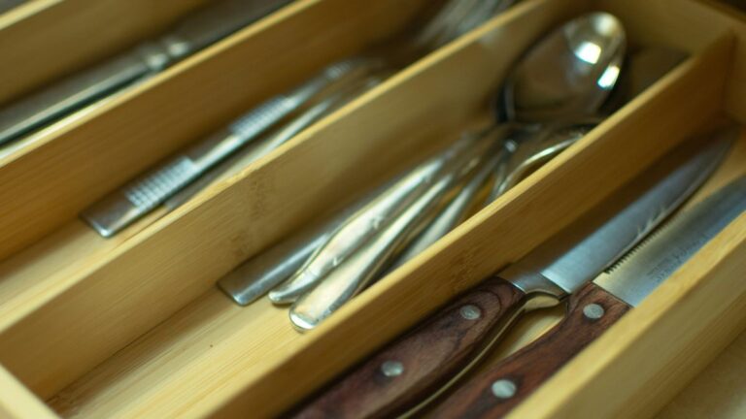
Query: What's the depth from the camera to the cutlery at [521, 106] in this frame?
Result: The camera is 57.5 cm from the cutlery at [521, 106].
